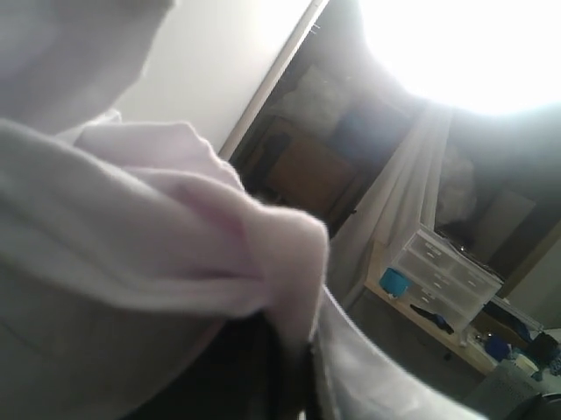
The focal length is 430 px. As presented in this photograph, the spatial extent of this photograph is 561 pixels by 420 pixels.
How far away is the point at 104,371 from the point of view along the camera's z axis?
0.109 meters

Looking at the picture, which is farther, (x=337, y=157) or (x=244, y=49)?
(x=337, y=157)

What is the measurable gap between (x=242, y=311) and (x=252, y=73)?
1.098 metres

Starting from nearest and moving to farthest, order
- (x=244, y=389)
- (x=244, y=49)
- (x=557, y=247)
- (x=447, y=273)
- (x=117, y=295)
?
(x=244, y=389) → (x=117, y=295) → (x=244, y=49) → (x=447, y=273) → (x=557, y=247)

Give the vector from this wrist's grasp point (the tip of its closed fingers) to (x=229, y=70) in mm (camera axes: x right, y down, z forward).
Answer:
(-116, -309, 879)

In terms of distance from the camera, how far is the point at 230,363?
0.244 feet

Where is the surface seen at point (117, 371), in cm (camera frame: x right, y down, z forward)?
(-4.0, 4.5, 10.8)

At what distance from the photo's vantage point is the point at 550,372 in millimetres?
1688

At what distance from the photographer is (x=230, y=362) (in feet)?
0.245

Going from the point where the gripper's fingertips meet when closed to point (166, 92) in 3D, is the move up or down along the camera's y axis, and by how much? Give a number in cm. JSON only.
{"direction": "up", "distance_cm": 21.6}

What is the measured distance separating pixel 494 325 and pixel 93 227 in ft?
6.757

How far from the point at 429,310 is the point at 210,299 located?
68.72 inches

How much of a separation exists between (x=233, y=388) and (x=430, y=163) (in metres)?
2.034

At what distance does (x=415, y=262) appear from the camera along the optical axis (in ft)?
5.505

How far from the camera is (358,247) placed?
2.120 meters

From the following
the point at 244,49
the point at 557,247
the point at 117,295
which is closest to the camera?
the point at 117,295

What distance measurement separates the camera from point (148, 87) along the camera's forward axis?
29.37 inches

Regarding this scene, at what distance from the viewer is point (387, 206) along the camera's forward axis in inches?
80.80

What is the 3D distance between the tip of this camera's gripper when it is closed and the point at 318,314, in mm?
30

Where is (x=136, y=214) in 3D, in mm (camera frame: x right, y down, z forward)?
(-35, 6, 107)

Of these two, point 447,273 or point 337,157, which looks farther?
point 337,157

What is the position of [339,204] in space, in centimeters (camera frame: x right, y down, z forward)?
(45.6, 10.5, 323.2)

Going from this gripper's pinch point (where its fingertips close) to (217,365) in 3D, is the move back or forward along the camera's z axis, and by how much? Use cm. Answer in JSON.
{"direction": "back", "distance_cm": 4.6}

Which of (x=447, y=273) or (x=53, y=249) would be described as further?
(x=447, y=273)

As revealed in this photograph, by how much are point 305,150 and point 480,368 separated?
6.572 ft

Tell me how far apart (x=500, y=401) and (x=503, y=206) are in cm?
237.5

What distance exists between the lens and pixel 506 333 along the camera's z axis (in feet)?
5.988
